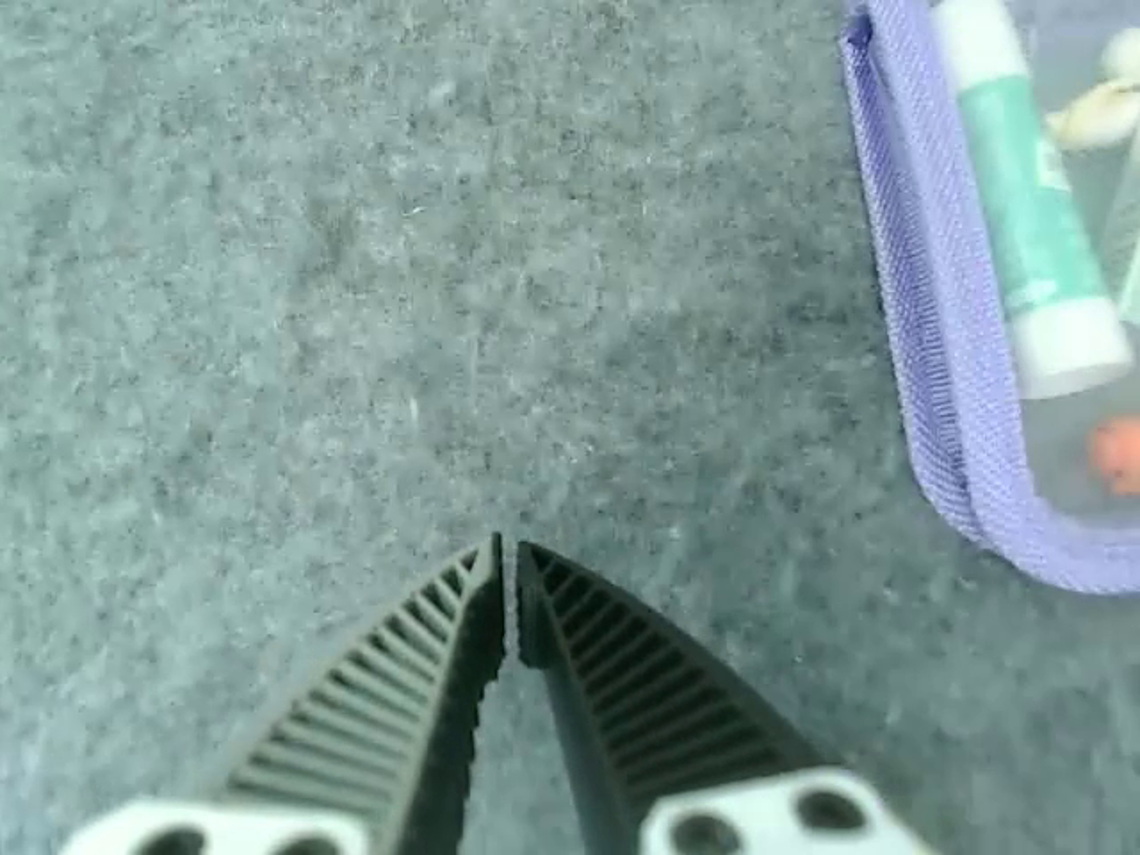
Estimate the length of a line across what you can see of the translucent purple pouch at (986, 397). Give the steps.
True size ≈ 12.5 cm
Edges: (840, 46), (1067, 589)
Apparent size = √((1067 − 840)² + (589 − 46)²) = 589 px
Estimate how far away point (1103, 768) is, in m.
0.14
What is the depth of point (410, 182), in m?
0.18
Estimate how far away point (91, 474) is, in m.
0.16
